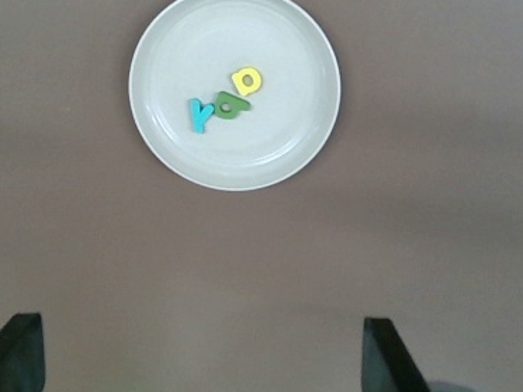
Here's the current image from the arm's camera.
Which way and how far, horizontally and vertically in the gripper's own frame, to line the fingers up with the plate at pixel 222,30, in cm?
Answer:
1 cm to the left and 11 cm up
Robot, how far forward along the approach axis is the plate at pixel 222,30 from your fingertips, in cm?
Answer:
~36 cm
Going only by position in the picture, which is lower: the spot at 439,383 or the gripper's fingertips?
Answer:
the spot at 439,383
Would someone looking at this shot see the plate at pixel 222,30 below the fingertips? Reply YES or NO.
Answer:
NO
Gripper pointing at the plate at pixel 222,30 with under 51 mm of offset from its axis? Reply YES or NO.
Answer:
NO
